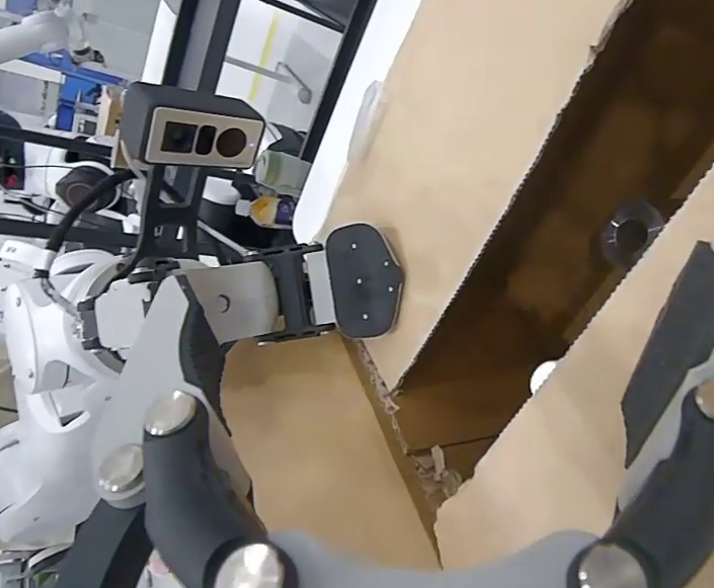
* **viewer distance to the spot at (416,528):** 8.8 inches
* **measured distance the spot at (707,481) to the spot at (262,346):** 9.6 inches
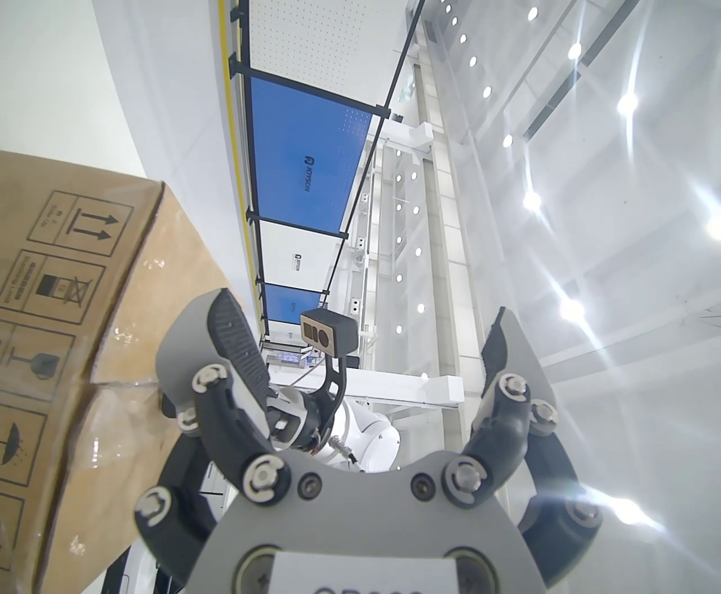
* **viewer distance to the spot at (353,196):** 113.6 inches
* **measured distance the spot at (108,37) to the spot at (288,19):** 49.8 inches
